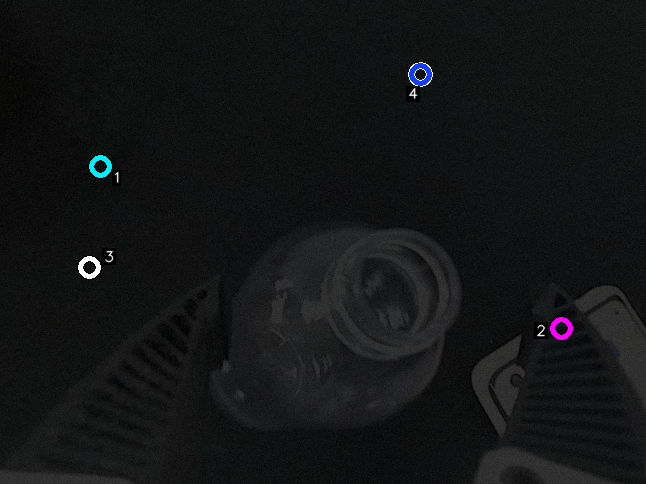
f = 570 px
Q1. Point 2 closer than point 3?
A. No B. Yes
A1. B.

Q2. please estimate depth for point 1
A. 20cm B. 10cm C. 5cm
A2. A.

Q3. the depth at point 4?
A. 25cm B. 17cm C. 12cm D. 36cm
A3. A.

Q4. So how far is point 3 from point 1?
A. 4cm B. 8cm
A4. A.

